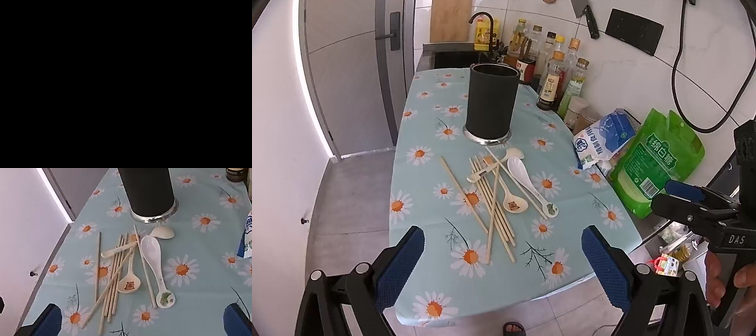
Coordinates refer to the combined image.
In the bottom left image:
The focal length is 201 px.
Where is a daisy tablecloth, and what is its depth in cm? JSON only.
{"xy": [208, 328], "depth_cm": 26.6}
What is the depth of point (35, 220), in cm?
163.0
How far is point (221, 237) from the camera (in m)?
0.374
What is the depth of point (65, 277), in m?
0.410
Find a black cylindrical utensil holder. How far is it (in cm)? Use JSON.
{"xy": [146, 178], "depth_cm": 38.3}
